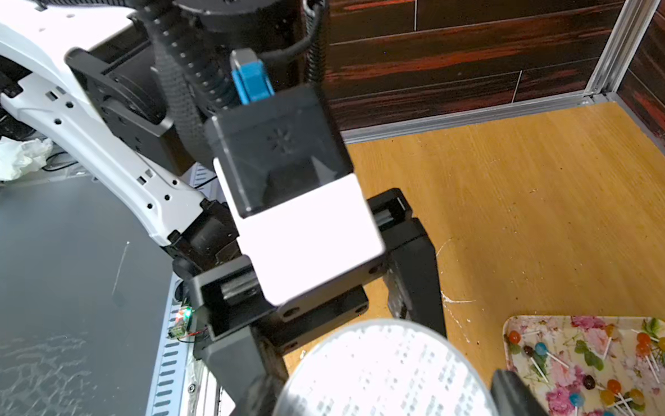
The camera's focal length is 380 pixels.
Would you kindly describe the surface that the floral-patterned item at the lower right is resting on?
It is resting on a light brown surface with a wood-grain look.
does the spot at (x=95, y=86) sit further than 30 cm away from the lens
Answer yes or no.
no
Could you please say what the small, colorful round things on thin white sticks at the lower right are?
Lollipops
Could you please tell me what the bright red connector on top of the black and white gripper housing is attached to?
The connector on top of the gripper housing is actually blue, not red.
